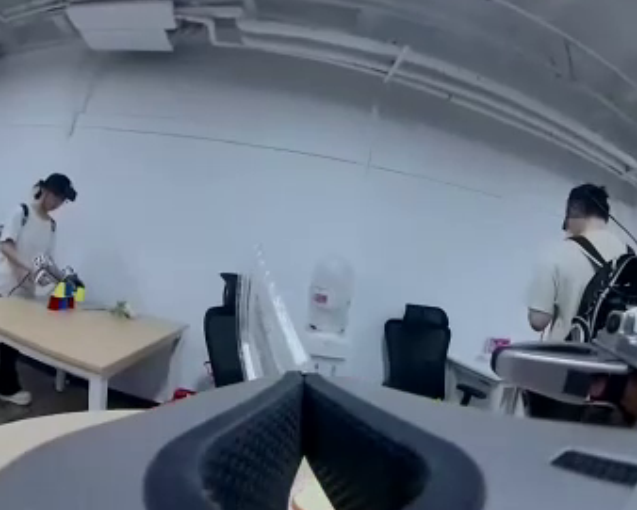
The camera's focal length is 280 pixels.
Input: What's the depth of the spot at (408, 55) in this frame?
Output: Roughly 1.62 meters
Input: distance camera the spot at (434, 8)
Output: Roughly 1.73 meters
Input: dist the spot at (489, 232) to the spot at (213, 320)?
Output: Roughly 2.24 meters
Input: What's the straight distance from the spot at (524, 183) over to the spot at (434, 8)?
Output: Roughly 1.73 meters
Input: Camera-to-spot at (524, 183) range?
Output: Roughly 2.35 meters
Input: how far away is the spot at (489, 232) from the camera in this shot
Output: Roughly 2.24 meters
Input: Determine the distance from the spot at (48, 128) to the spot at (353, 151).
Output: Roughly 2.72 meters
